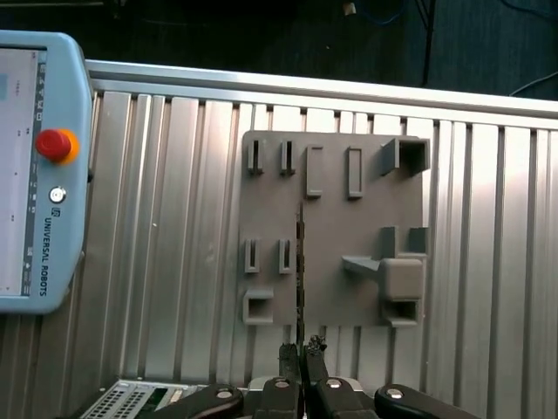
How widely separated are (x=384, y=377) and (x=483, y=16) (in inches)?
57.07

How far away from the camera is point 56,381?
37.5 cm

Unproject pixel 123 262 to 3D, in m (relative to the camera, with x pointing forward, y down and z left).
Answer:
(0.386, 0.054, 0.173)

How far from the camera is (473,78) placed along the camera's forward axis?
1.260 m

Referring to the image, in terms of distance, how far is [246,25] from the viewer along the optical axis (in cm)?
121.8

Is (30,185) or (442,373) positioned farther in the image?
(442,373)

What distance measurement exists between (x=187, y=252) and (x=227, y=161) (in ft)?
0.371

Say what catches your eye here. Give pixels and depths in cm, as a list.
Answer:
- slatted tabletop [174, 218]: 38.9 cm
- holder [348, 227]: 38.8 cm

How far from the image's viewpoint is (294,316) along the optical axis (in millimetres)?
381

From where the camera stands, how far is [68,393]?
1.226 ft

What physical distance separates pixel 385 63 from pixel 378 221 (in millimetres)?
1039

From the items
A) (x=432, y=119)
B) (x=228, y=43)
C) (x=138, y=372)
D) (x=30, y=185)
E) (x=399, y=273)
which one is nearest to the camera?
(x=399, y=273)

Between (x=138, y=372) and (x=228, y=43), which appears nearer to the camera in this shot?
(x=138, y=372)

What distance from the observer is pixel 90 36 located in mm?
1203

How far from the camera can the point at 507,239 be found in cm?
40.0

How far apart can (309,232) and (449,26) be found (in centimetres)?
129.3

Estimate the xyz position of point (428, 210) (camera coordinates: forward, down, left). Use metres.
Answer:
(0.399, -0.004, -0.174)

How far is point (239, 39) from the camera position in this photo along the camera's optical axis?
47.73 inches
